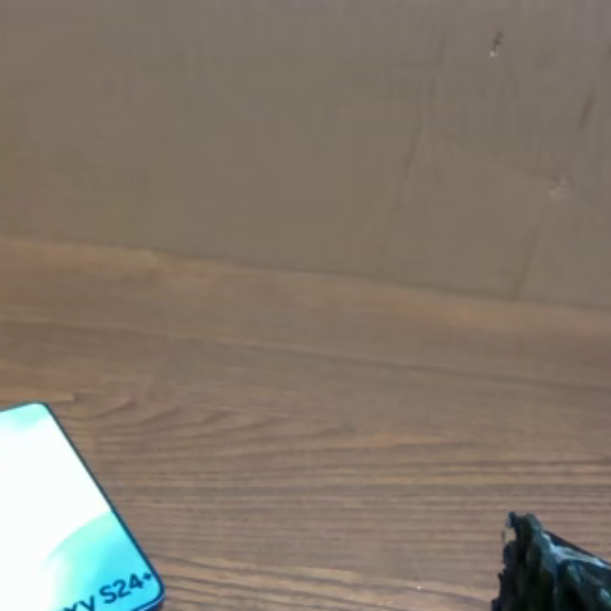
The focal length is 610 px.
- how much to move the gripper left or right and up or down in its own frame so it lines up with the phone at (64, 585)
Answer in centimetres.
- It's 6.7 cm left and 14.2 cm down in the gripper's frame.
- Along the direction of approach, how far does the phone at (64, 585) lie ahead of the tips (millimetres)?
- 121 mm more.
